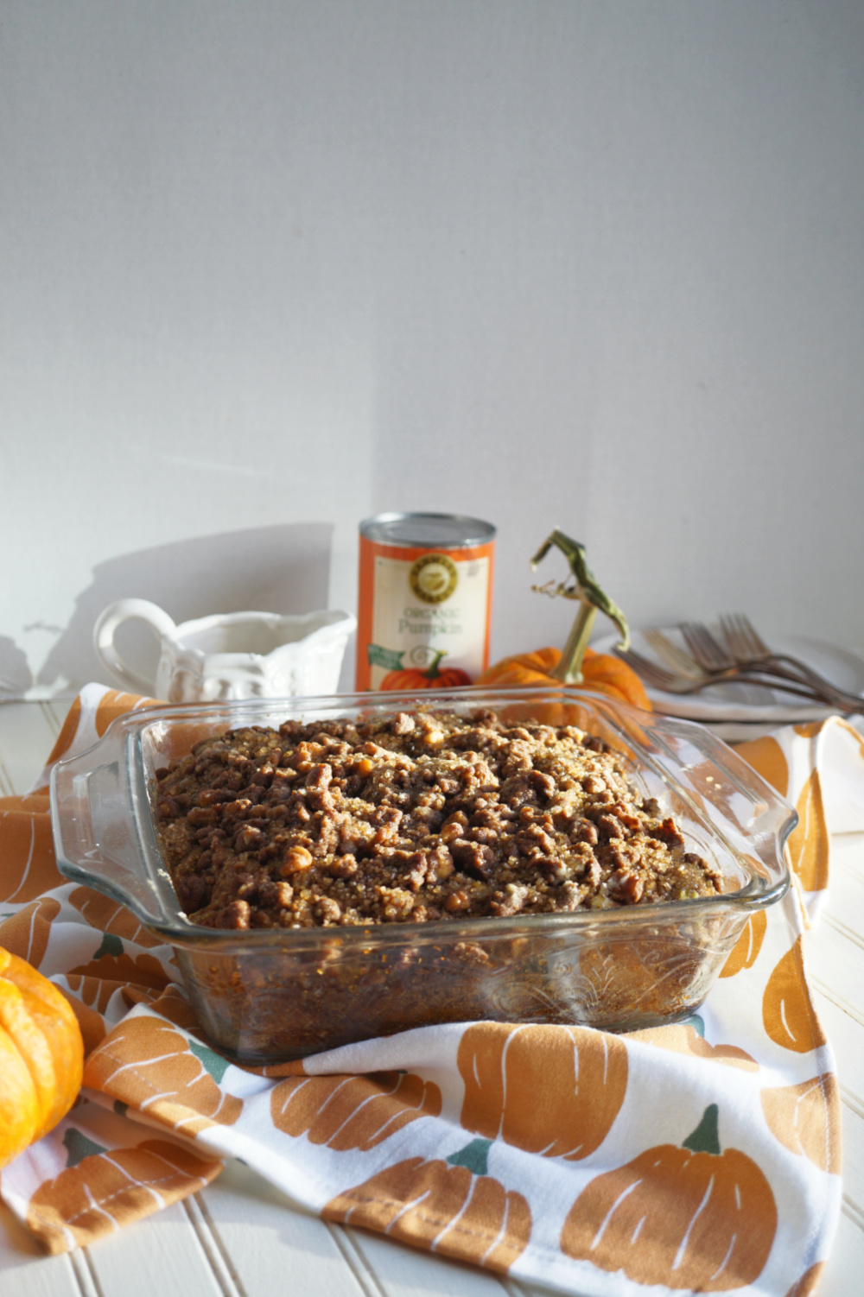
In camera coordinates, the silver fork at x=706, y=680 has a depth of 0.95 metres.
In camera coordinates, the white ceramic pitcher has a depth of 0.82 metres.
In camera coordinates, the metal can lid has a depth of 0.90 metres.
In camera coordinates, the glass baking dish has a depth of 0.62 metres.
